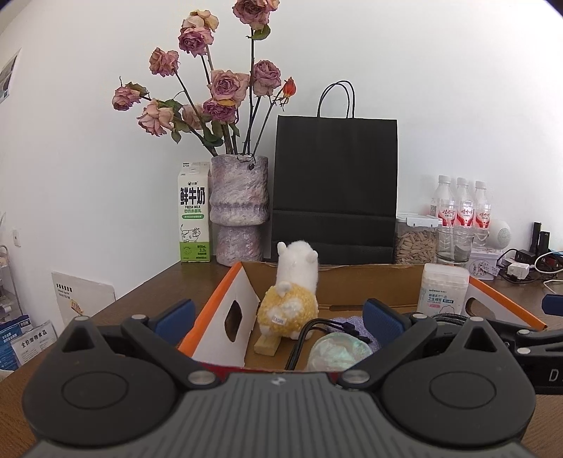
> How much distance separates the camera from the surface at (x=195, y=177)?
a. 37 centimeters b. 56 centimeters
b
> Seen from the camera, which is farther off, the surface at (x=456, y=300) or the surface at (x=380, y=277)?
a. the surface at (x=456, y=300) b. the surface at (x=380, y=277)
b
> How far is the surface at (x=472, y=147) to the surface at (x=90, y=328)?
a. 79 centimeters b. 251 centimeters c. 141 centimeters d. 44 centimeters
a
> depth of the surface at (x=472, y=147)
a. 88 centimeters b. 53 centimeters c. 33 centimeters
b
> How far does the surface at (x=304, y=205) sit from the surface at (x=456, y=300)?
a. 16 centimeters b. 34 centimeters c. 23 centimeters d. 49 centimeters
b
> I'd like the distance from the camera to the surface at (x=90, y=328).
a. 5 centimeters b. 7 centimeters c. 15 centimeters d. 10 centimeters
b
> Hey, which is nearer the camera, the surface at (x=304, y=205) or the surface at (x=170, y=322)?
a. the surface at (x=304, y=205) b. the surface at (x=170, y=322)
b
